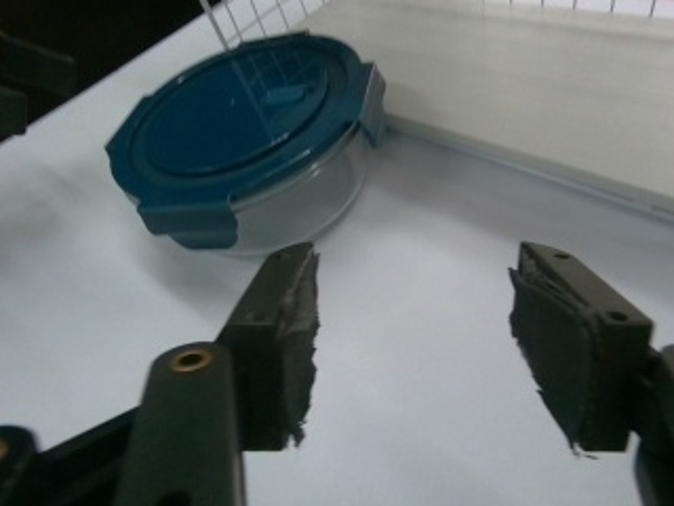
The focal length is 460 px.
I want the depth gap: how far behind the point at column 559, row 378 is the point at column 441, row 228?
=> Depth difference is 167 mm.
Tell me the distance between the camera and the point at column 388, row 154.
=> Maybe 295 mm.
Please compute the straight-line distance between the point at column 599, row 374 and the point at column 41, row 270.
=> Around 353 mm.
